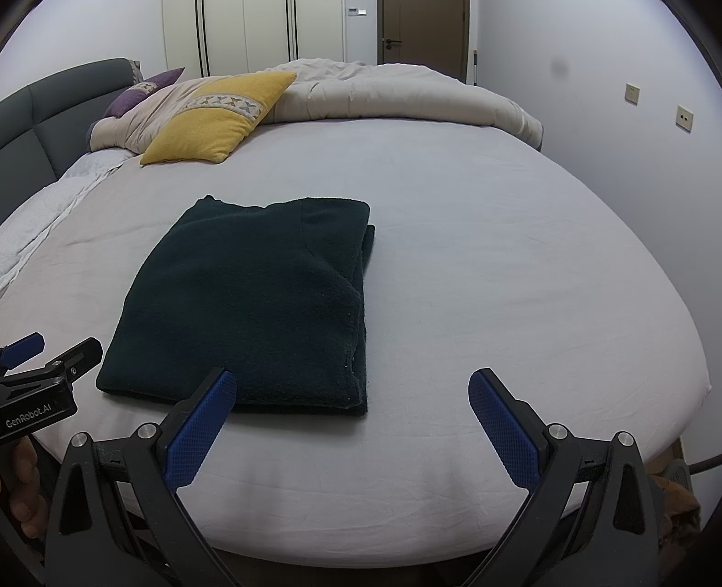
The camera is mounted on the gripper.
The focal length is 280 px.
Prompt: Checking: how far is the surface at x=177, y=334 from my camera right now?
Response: ~18.9 cm

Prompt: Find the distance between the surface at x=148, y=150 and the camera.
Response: ~63.4 cm

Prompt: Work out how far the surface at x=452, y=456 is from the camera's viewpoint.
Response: ~15.9 cm

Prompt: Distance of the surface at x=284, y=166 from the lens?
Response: ~49.8 cm

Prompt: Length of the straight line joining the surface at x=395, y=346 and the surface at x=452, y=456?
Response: ~9.7 cm

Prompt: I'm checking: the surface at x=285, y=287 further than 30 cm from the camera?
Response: Nope

